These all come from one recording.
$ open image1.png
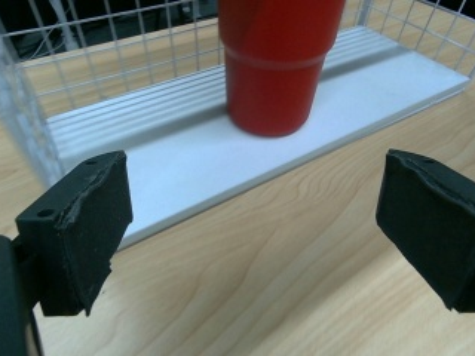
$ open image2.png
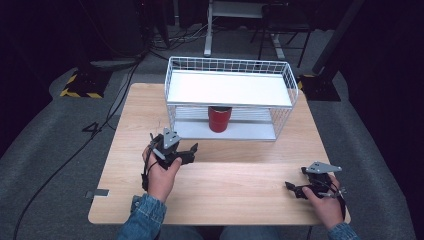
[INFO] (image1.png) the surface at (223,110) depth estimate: 12 inches
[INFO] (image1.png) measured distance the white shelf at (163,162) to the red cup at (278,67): 5 inches
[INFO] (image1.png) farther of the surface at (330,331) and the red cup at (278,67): the red cup at (278,67)
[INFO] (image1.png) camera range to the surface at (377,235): 9 inches
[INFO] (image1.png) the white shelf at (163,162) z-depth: 10 inches
